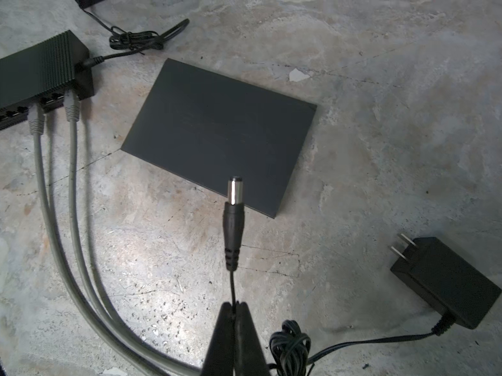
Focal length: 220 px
Does nudging the ribbed switch at (23,79) on its left side, as the camera sees it, move it farther or closer, relative to the plug at (234,197)?

closer

If the picture were rotated 90 degrees to the right, would the ribbed switch at (23,79) sit below or above the plug at (234,197)?

above

